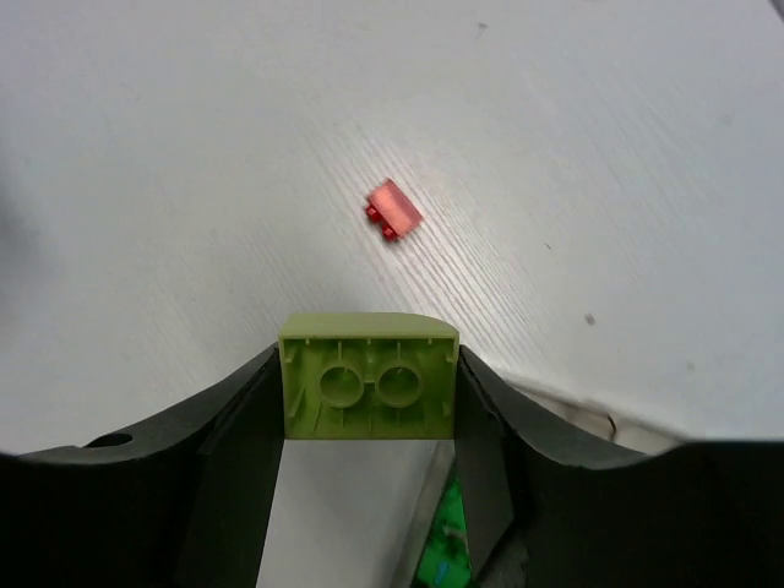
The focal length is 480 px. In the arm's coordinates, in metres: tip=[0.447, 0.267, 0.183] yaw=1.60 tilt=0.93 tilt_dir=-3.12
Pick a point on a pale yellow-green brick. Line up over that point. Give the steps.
Pale yellow-green brick: at (369, 390)
Going straight down, the gripper lands at: (372, 354)
Gap right in the image: about 0.001 m
Gap up in the image: about -0.009 m
Image right, in the arm's axes = (cos(yaw), sin(yaw)) = (cos(1.60), sin(1.60)) = (-0.029, 1.000)
Image up, in the arm's axes = (-sin(yaw), cos(yaw)) = (-1.000, -0.029)
Move = gap right * image right + gap up * image up = 0.001 * (-0.029, 1.000) + (-0.009) * (-1.000, -0.029) = (0.009, 0.001) m
New position = tip + move = (0.447, 0.267) + (0.009, 0.001) = (0.456, 0.268) m
Length of the move = sqrt(0.009^2 + 0.001^2) = 0.009 m
Lined up to begin with (within 0.02 m)? 0.009 < 0.02, so yes
